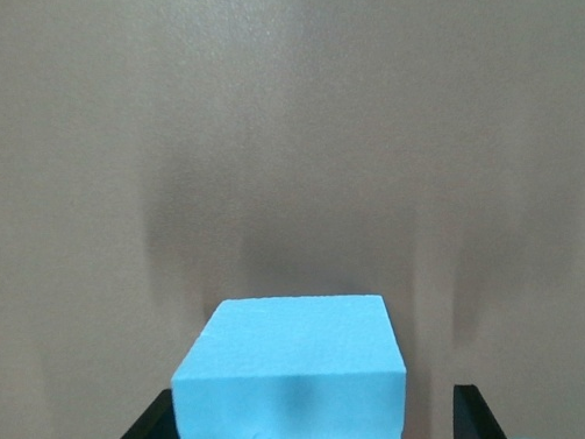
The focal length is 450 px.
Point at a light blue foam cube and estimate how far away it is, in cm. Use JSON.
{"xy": [290, 384], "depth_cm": 11.2}
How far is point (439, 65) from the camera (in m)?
0.159
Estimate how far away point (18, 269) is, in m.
0.165
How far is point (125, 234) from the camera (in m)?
0.165
